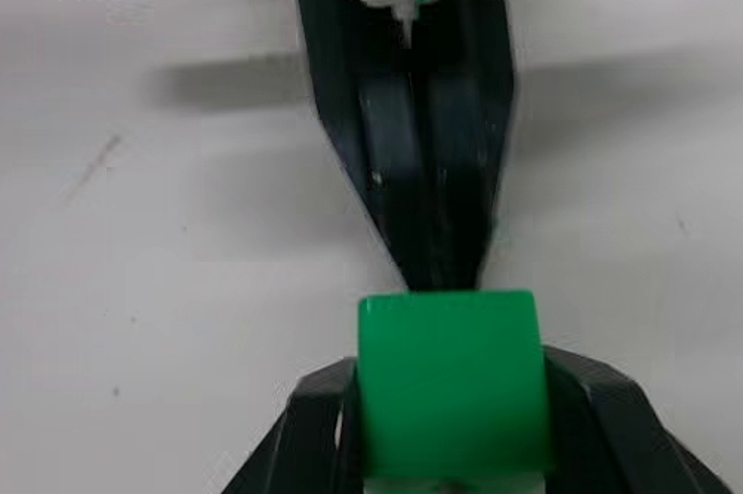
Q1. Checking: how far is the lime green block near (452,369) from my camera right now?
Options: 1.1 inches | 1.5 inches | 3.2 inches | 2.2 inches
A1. 3.2 inches

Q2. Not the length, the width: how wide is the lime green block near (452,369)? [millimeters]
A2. 26 millimeters.

